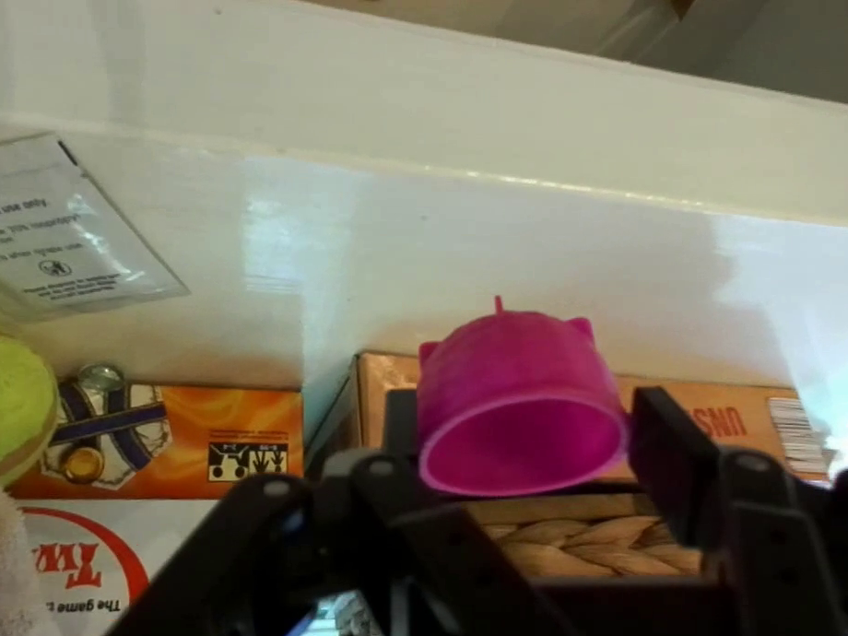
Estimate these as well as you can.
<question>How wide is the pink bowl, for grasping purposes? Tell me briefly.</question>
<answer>Maybe 4.7 cm.</answer>
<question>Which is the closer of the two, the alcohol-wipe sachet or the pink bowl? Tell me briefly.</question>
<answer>Closer: the pink bowl</answer>
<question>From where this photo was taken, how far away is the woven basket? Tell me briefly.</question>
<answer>About 27.9 cm from the camera.</answer>
